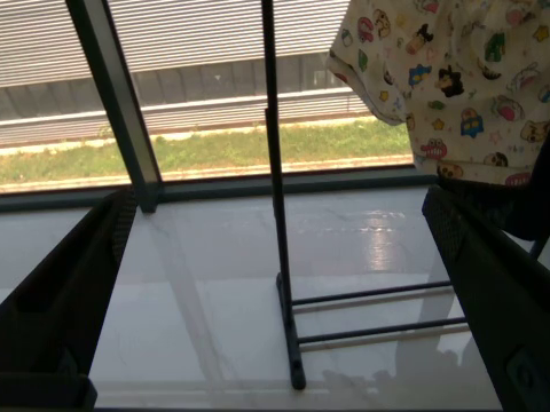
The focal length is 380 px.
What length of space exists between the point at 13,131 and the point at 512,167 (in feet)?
4.66

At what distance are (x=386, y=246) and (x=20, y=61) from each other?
47.08 inches

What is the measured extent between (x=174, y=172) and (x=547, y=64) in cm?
105.2

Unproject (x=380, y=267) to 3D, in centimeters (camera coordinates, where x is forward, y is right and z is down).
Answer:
(102.8, 28.2, 16.5)

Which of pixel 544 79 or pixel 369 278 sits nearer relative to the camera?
pixel 544 79

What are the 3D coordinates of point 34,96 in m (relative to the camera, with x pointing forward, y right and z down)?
(1.121, -0.759, -0.347)

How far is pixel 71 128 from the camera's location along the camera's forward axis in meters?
1.20

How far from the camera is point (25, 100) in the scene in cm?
112.4

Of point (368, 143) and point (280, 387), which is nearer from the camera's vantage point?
point (280, 387)

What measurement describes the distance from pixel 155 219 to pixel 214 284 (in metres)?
0.31

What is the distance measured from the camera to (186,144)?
1.26m

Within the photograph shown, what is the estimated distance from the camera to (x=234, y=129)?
49.00 inches

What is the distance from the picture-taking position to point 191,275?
1.00 metres

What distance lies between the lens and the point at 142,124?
1.15 metres

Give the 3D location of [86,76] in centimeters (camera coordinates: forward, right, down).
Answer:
(109.2, -57.4, -39.7)

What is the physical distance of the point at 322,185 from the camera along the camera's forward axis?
121.4 centimetres

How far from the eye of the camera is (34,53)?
1032 millimetres

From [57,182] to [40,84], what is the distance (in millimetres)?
353

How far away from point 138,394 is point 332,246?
61.4cm

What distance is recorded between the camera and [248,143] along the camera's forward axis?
1284 mm

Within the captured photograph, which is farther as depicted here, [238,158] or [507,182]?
[238,158]
